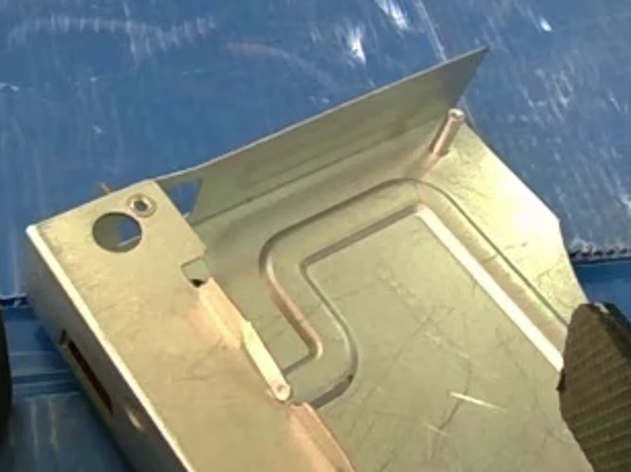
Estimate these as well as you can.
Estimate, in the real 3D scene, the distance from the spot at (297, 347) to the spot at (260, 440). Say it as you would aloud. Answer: Four centimetres
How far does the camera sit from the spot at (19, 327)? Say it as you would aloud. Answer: Sixteen centimetres
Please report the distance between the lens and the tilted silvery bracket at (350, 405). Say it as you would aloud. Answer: Sixteen centimetres
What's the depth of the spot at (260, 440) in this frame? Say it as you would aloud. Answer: Thirteen centimetres
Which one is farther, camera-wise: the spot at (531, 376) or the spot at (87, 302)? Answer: The spot at (531, 376)
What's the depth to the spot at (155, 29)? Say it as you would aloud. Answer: Twenty-one centimetres
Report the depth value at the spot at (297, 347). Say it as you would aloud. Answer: Seventeen centimetres
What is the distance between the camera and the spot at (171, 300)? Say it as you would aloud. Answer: Fourteen centimetres
